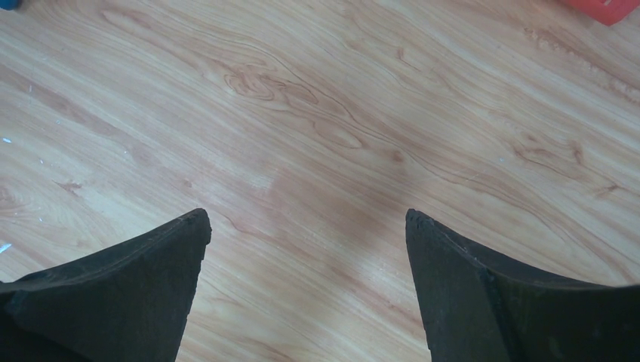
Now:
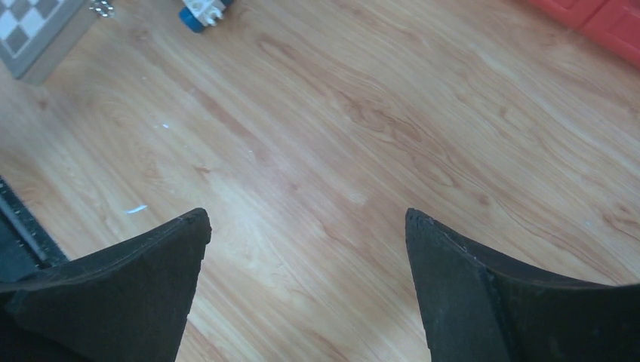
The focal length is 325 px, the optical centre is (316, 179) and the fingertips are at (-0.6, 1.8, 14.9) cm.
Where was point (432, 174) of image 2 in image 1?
[337, 138]
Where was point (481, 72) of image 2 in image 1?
[368, 10]
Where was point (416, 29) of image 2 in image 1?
out of view
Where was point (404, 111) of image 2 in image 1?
[292, 71]
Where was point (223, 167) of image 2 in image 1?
[96, 177]
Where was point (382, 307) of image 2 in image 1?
[313, 294]
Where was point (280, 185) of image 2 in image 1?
[170, 184]
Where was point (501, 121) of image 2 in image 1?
[399, 64]
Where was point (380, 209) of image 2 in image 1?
[288, 188]
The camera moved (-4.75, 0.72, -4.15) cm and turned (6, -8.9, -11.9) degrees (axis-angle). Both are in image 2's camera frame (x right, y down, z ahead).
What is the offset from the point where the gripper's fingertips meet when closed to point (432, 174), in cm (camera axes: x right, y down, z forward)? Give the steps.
In image 1: (337, 138)
Lens distortion: small
With the camera's turn undone = (337, 138) rotated by (-6, 8.9, 11.9) degrees = (393, 182)
Parallax in x = 393 - 432 = -39 px
Pixels from centre = 393 - 316 = 77 px
Depth = (focal length * move right - pixels from centre * move ahead) / parallax = (325 * (-4.75) - 77 * (-4.15)) / (-39) = (-1543.75 - (-319.55)) / (-39) = -1224.2 / (-39) = 31.4 cm
Right of the camera = (x - centre x) * depth / focal length = (432 - 316) * 31.4 / 325 = 11.2 cm
Down from the camera = (y - centre y) * depth / focal length = (174 - 179) * 31.4 / 325 = -0.5 cm
From the fingertips = (right, down, depth) - fingertips = (11.2, -0.5, 31.4) - (-0.6, 1.8, 14.9) = (11.8, -2.3, 16.5) cm
Would closing now pinch that exact spot? no
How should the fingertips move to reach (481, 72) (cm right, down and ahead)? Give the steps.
In image 1: (368, 10)
Lens distortion: small
With the camera's turn undone = (368, 10) rotated by (-6, 8.9, 11.9) degrees = (448, 64)
Parallax in x = 448 - 481 = -33 px
Pixels from centre = 448 - 316 = 132 px
Depth = (focal length * move right - pixels from centre * move ahead) / parallax = (325 * (-4.75) - 132 * (-4.15)) / (-33) = (-1543.75 - (-547.8)) / (-33) = -995.95 / (-33) = 30.2 cm
Right of the camera = (x - centre x) * depth / focal length = (481 - 316) * 30.2 / 325 = 15.3 cm
Down from the camera = (y - centre y) * depth / focal length = (72 - 179) * 30.2 / 325 = -9.9 cm
From the fingertips = (right, down, depth) - fingertips = (15.3, -9.9, 30.2) - (-0.6, 1.8, 14.9) = (15.9, -11.7, 15.3) cm
Would closing now pinch that exact spot? no
